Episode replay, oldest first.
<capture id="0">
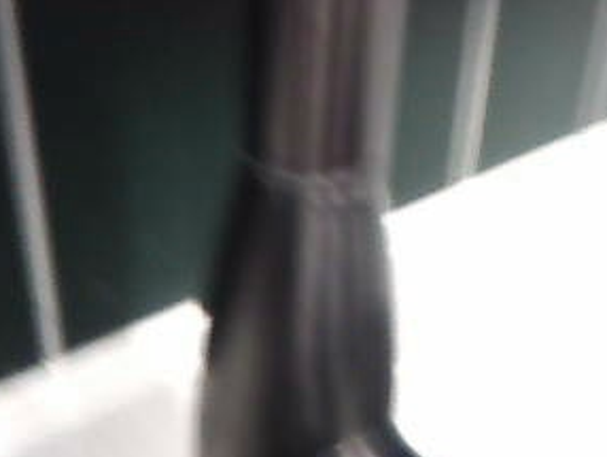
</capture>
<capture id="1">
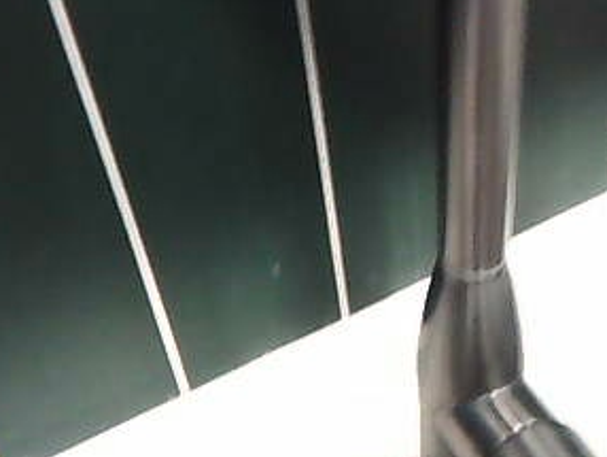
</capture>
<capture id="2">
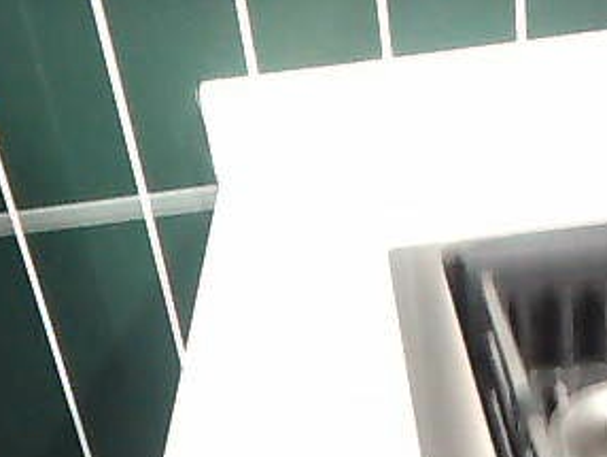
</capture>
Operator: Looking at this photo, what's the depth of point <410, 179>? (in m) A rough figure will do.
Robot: 0.55
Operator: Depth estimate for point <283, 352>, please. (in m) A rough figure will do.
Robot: 0.39
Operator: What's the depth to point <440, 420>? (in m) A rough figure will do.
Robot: 0.33
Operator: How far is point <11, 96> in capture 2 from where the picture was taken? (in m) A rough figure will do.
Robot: 0.56
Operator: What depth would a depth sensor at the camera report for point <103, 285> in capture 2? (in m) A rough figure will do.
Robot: 0.61
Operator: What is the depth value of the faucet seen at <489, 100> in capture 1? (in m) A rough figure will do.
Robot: 0.27
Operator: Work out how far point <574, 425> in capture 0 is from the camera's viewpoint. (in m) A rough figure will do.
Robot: 0.32
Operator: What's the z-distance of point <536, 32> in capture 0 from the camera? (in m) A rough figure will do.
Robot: 0.31
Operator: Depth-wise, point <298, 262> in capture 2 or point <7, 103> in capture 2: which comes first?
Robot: point <298, 262> in capture 2
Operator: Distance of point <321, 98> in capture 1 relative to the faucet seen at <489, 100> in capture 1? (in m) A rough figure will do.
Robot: 0.10
